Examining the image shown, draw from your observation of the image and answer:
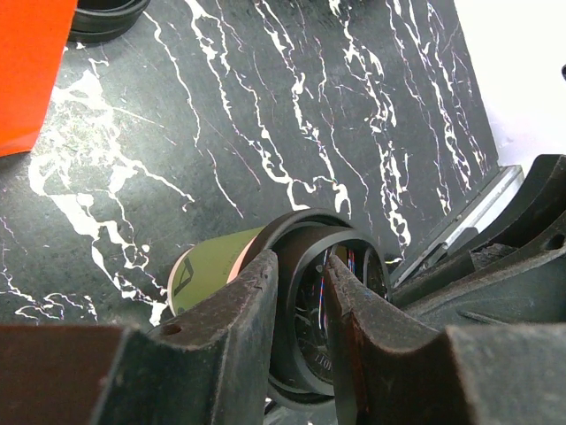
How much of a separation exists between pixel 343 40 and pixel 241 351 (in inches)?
13.64

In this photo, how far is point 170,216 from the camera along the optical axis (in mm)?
248

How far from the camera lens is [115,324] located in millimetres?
223

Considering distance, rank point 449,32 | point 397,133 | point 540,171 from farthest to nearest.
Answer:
point 449,32
point 397,133
point 540,171

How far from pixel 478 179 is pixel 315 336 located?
445 millimetres

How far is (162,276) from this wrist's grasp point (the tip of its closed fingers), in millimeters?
124

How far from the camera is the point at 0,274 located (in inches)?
7.63

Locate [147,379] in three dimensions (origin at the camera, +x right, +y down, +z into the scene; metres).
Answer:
(-0.014, 0.018, 0.041)

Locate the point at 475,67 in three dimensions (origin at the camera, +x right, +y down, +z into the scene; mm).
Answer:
(274, -205, 527)

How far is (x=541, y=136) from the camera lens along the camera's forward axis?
0.54m

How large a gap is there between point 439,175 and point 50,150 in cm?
39.1

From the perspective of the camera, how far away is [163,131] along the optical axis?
0.25 m

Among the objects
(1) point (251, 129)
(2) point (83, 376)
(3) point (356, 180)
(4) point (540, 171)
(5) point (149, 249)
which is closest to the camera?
(2) point (83, 376)

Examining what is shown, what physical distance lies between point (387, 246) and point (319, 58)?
0.19 metres

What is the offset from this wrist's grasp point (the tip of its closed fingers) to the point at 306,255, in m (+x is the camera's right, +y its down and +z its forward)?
(0.004, -0.002, 0.004)

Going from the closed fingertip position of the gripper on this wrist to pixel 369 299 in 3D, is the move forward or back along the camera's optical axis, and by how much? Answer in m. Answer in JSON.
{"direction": "back", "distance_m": 0.053}

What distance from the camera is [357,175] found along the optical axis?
35.9 centimetres

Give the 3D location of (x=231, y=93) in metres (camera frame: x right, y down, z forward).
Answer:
(-0.037, -0.086, 0.281)

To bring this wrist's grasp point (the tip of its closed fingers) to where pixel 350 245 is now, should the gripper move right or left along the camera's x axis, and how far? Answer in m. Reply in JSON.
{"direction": "right", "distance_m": 0.025}

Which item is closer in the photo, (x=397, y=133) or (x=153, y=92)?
(x=153, y=92)

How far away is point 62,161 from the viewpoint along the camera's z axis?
8.40 inches

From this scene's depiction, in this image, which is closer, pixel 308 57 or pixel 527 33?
pixel 308 57

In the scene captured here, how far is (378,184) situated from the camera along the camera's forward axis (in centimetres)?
37.7

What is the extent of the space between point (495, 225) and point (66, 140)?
9.17 inches

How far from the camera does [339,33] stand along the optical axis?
0.36 m

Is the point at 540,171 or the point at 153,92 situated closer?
the point at 540,171

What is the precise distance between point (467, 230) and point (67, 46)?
454 millimetres
